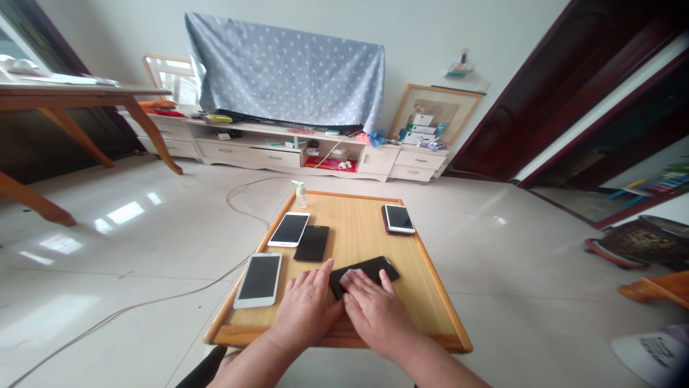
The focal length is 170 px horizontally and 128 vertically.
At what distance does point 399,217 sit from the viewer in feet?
1.806

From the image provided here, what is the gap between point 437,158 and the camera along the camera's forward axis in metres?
1.678

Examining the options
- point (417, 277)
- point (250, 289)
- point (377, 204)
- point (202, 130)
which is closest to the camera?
point (250, 289)

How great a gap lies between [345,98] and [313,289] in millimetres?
1719

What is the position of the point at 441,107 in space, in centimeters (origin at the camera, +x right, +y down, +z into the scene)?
(88.0, -112.1, 159.3)

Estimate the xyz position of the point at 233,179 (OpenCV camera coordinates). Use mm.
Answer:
(-1204, -279, 1839)

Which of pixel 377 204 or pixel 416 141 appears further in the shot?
pixel 416 141

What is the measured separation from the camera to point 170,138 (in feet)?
5.406

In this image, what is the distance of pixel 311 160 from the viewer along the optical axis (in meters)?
1.957

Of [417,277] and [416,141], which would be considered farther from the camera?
[416,141]

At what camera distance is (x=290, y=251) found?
420mm

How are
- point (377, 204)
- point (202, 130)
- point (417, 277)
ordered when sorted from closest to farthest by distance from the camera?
1. point (417, 277)
2. point (377, 204)
3. point (202, 130)

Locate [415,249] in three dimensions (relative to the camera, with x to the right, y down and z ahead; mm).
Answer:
(193, 185, 479)

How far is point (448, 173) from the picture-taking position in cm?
214.8

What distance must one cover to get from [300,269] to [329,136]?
1514mm

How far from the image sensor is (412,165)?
1.742m

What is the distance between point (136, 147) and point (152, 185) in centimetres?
76.9

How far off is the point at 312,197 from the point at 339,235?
0.244 metres

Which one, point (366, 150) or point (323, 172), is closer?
point (366, 150)

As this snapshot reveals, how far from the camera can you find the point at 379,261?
414 mm

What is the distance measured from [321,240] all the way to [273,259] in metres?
0.125

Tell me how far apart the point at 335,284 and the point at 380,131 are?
5.520ft

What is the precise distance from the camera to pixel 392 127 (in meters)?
1.757
